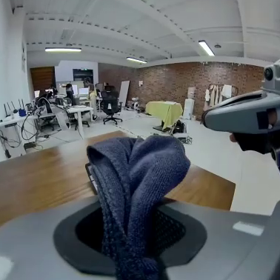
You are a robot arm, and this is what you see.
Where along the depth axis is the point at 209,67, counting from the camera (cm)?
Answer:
Looks like 369.3 centimetres.
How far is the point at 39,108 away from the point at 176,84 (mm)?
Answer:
approx 5198 millimetres
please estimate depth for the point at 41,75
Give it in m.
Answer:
3.365 metres from the camera.
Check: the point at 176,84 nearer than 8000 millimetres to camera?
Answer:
Yep.
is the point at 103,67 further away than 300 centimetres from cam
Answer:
Yep.
